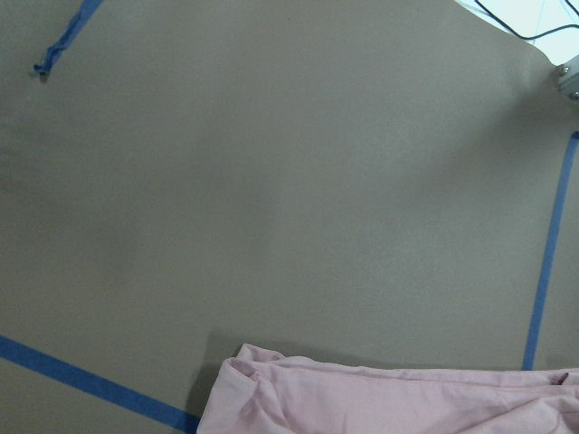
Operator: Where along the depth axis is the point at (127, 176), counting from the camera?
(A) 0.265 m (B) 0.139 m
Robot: (A) 0.265 m
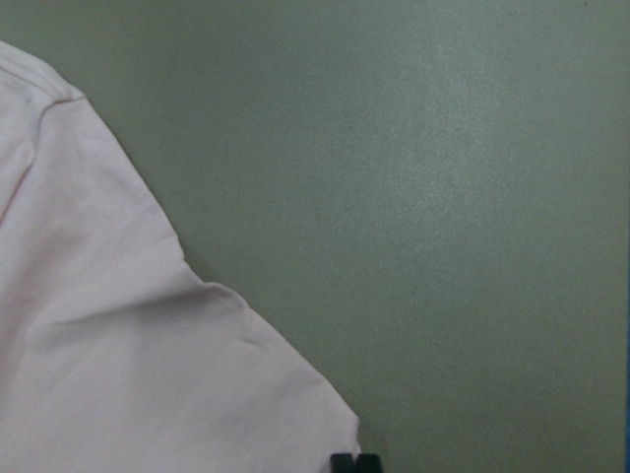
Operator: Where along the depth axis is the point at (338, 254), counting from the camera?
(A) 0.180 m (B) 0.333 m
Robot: (A) 0.180 m
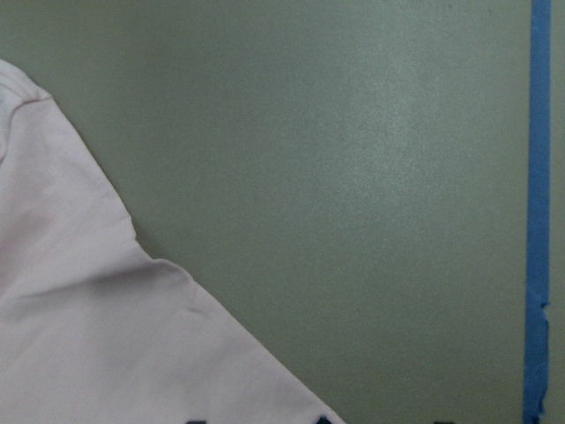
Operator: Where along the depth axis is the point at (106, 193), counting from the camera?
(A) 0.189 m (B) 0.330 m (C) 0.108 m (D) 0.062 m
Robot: (A) 0.189 m
